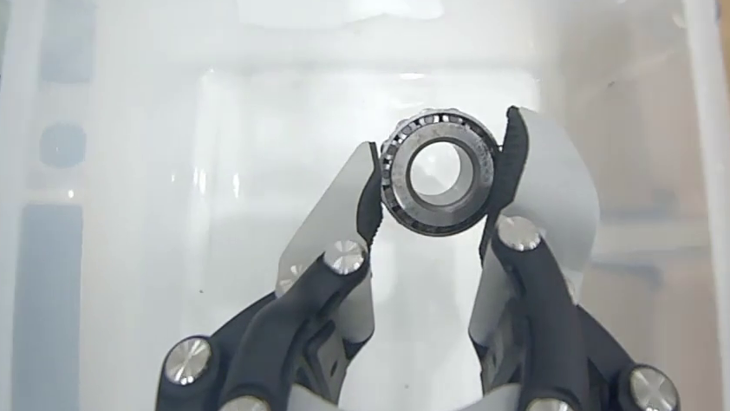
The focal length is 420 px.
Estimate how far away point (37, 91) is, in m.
0.103
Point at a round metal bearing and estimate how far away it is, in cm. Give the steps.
Location: (452, 210)
Opposite edges: (439, 110), (439, 235)
Size in the image = 235 - 110 = 125 px
Real size ≈ 3.6 cm
Distance from the camera = focal length × real size / size in the image = 420 × 3.6 / 125 = 12.1 cm
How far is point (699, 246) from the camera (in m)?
0.115
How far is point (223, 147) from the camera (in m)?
0.193
